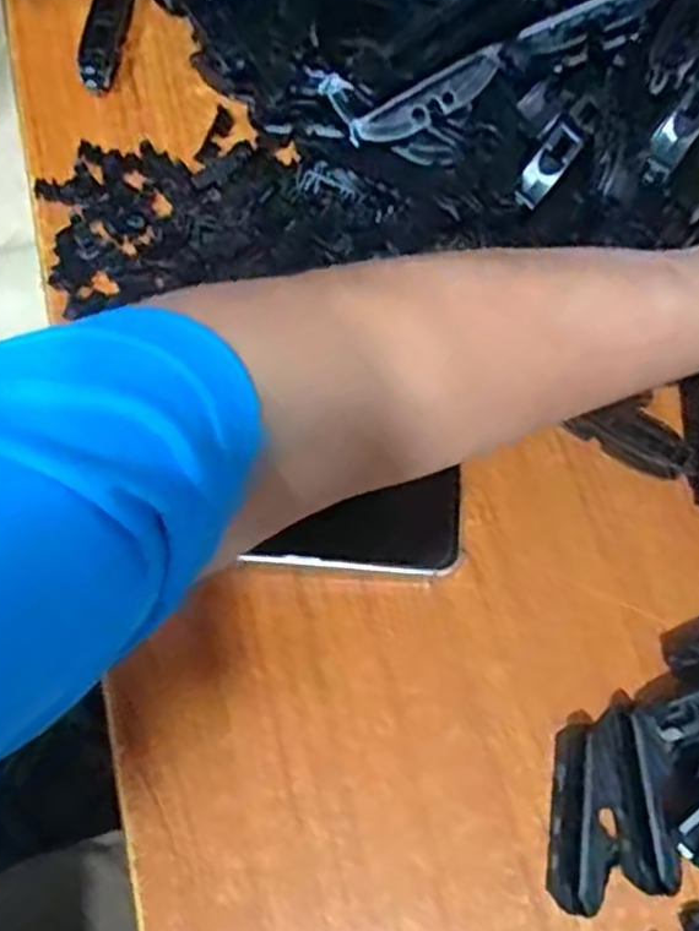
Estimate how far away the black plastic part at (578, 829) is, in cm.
33.9
